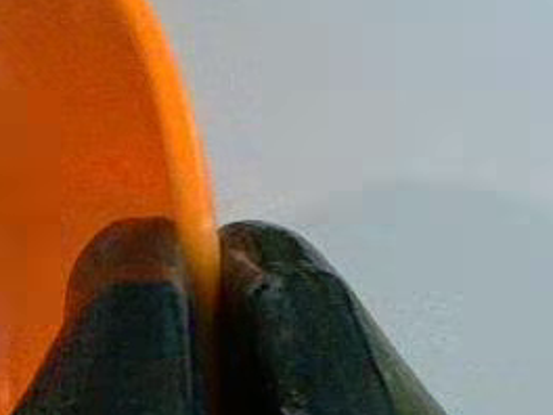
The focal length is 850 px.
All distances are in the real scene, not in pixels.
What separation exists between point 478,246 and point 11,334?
17.0cm

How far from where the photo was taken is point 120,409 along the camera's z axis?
0.062 metres

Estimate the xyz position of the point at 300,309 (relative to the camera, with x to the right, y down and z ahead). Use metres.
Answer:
(0.002, 0.009, 0.074)

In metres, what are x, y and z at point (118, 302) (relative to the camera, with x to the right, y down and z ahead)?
(-0.013, 0.008, 0.071)

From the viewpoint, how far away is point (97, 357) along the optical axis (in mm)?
67

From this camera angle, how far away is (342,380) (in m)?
0.068

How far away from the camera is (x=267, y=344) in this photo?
0.072 m

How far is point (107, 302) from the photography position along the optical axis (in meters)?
0.072

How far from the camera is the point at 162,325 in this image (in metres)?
0.070

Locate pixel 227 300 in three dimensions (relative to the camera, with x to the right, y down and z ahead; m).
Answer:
(-0.005, 0.009, 0.083)

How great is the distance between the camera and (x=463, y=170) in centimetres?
34.8

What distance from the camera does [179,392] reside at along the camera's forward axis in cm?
6.5

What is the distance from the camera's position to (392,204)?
13.53 inches
